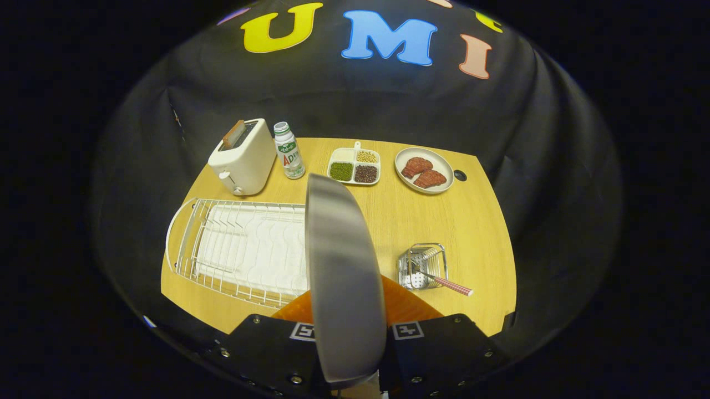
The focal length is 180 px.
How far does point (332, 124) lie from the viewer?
0.705 meters

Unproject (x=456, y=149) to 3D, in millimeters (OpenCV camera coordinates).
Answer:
(526, -358, 841)

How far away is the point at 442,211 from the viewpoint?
48.9 cm

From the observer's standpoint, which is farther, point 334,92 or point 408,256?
point 334,92

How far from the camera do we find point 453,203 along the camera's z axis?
511 mm

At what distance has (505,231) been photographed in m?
0.451

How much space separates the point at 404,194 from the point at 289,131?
37.0cm

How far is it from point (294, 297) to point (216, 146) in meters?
0.916

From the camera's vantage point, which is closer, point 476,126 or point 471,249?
point 471,249

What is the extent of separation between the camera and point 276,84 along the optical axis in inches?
18.92

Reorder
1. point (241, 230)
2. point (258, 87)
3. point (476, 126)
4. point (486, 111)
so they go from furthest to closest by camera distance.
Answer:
point (476, 126) → point (486, 111) → point (258, 87) → point (241, 230)

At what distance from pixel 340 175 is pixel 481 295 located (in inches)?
22.08

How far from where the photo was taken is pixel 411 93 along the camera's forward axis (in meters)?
0.569

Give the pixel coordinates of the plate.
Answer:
(340,266)

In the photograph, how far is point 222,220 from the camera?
40.4 cm

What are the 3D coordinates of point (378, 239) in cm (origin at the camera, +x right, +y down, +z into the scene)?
(4.4, 9.1, 43.2)

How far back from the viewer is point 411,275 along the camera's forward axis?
0.340m

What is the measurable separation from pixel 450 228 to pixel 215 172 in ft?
2.150
